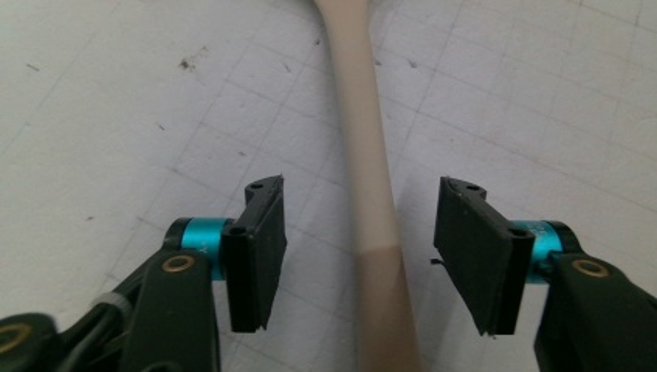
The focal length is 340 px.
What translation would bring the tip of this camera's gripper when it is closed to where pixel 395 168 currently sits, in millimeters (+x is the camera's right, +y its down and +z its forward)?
(15, -14, 8)

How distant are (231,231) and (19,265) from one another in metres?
0.092

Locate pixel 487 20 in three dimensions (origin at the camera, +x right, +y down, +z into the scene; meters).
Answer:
(0.066, -0.069, 0.140)

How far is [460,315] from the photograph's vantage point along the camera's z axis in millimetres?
109

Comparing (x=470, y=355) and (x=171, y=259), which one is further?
(x=470, y=355)

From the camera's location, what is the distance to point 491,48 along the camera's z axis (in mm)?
136

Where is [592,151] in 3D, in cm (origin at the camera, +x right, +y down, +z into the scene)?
(10.0, -1.3, 12.6)

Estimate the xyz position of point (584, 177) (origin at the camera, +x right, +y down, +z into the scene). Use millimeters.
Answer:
(94, -3, 123)

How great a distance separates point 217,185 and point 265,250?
1.99 inches

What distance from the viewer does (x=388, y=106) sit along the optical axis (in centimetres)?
12.8

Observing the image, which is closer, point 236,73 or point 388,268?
point 388,268

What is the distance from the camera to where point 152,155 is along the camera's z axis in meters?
0.120

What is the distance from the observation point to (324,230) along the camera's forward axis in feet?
0.379

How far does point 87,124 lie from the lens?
123mm

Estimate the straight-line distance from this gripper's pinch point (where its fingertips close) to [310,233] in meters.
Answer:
0.018

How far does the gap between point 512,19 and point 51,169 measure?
188 millimetres

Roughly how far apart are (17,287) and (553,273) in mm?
151

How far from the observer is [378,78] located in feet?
0.431

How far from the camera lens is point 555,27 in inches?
5.51

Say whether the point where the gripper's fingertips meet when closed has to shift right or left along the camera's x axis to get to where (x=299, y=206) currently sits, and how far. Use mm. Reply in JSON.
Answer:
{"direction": "left", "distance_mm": 20}

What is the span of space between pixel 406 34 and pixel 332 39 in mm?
31

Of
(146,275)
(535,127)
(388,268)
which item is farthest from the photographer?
(535,127)

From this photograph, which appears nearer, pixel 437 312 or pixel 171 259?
pixel 171 259

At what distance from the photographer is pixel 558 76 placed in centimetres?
13.4

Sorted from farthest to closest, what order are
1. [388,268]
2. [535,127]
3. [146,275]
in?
1. [535,127]
2. [388,268]
3. [146,275]

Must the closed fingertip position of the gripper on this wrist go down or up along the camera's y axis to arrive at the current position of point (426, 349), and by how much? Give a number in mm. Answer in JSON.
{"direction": "down", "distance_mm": 45}
